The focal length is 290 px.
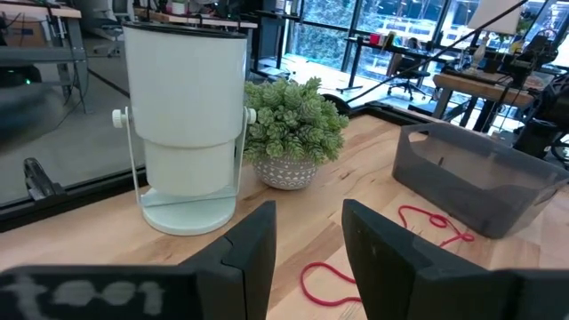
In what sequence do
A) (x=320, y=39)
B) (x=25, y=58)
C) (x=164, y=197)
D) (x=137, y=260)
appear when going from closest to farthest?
(x=137, y=260), (x=164, y=197), (x=25, y=58), (x=320, y=39)

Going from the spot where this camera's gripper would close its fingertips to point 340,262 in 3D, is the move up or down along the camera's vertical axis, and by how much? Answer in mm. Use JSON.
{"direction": "down", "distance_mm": 82}

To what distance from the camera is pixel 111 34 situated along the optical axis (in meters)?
3.89

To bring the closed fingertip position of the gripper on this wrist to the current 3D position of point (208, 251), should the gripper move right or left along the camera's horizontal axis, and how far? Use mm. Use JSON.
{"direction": "left", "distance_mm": 28}

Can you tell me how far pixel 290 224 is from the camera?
1.098 ft

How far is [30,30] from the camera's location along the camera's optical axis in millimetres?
2305

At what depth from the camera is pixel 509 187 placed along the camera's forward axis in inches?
13.22

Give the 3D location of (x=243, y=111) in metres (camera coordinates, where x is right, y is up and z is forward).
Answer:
(-0.046, 0.055, 0.305)

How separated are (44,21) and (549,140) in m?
3.24

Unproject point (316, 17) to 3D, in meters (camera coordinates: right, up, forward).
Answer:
(0.444, 2.119, 4.160)

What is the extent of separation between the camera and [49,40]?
237.3 centimetres

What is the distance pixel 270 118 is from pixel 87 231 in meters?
0.22

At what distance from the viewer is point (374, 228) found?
7.9cm

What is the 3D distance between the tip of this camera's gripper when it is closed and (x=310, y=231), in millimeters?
229

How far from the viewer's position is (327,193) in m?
0.41

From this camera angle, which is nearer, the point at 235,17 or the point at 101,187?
the point at 101,187

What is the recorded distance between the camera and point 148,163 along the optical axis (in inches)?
10.85

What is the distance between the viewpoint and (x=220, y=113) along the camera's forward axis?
0.837 ft

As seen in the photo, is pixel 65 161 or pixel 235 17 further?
pixel 235 17

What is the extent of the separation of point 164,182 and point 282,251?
13.5 cm

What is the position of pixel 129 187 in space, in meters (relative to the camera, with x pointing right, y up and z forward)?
(-0.191, -0.029, 0.348)

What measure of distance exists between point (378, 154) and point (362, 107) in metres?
0.25

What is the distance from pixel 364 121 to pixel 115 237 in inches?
23.40

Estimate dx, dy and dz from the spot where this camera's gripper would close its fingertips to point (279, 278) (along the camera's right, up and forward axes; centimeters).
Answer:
(-1.6, -8.8, 15.7)

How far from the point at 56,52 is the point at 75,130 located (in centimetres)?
65.4

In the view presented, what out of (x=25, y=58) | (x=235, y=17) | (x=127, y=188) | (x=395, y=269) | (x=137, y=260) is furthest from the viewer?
(x=235, y=17)
